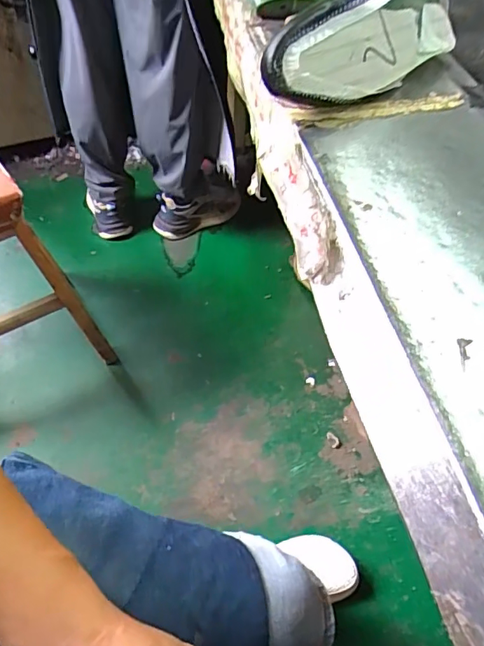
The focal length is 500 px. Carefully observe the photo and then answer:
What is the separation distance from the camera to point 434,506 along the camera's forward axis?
29.2 cm

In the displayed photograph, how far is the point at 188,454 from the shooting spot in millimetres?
1023

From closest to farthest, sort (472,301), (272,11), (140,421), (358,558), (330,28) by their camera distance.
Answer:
(472,301) < (330,28) < (272,11) < (358,558) < (140,421)

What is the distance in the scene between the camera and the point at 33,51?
53.52 inches

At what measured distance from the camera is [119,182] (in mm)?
1359

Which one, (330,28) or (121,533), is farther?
(330,28)

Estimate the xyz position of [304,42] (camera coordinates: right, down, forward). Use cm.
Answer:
(6.0, -26.8, 49.7)

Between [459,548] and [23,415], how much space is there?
98.2cm

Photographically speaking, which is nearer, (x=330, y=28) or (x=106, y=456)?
(x=330, y=28)

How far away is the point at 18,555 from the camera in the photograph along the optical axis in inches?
11.68

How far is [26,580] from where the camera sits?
296 millimetres

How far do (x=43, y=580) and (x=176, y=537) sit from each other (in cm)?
12.8

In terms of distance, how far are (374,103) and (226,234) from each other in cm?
95.6

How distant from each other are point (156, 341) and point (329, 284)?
84.1 centimetres

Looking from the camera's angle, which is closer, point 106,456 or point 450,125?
point 450,125

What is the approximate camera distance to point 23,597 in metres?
0.293

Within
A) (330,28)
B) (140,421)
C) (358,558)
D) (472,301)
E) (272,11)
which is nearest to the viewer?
(472,301)

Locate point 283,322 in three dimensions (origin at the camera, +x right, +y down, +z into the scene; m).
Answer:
(0.103, 0.000, 1.257)

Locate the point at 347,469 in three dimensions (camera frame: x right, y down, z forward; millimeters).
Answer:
(216, 302, 1029)

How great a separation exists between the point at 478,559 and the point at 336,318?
190 mm

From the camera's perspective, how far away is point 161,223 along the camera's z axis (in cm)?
146.1

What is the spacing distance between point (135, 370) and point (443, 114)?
2.667 ft

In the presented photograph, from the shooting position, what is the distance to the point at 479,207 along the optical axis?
17.83 inches
